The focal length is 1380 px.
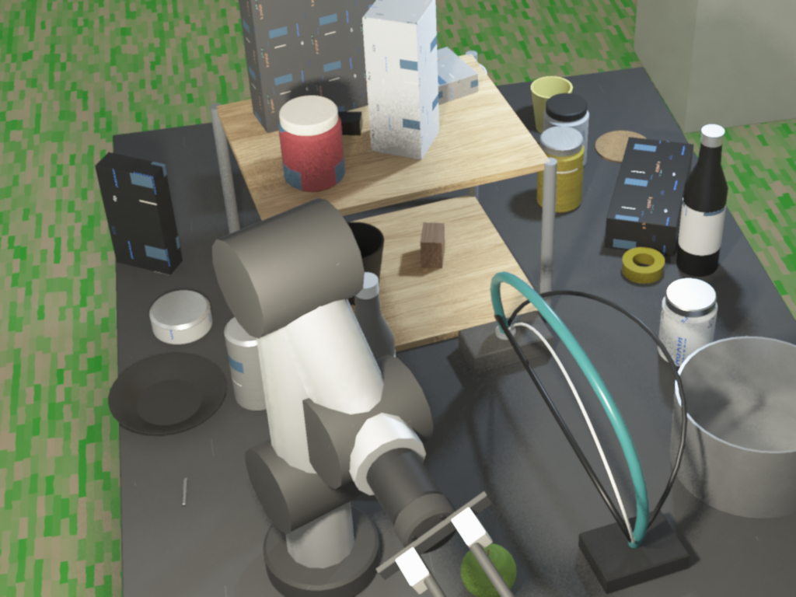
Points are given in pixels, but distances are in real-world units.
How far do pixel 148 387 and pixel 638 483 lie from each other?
70.1cm

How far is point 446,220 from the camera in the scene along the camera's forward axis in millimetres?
2110

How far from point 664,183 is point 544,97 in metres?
0.27

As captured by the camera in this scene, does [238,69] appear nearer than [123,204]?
No

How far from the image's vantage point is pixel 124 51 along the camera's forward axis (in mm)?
4358

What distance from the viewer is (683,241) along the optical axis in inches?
77.77

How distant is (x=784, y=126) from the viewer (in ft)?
12.71

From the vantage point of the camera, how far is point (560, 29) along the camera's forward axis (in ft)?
14.26

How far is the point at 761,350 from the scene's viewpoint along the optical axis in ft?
5.68

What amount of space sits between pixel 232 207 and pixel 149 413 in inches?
13.99

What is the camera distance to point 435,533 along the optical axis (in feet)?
4.34

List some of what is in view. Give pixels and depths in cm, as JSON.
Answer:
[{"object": "can", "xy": [180, 317], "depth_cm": 192.6}, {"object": "box", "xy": [139, 212], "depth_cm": 199.5}]

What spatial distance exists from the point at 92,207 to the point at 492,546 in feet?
7.90

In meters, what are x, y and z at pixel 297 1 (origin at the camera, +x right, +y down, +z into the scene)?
(-0.128, -0.378, 1.763)

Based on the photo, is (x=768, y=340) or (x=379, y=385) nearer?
(x=379, y=385)

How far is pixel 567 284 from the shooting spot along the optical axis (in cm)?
199.8

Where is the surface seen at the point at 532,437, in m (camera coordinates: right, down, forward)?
(0.172, 0.177, 1.768)

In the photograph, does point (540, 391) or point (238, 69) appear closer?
point (540, 391)
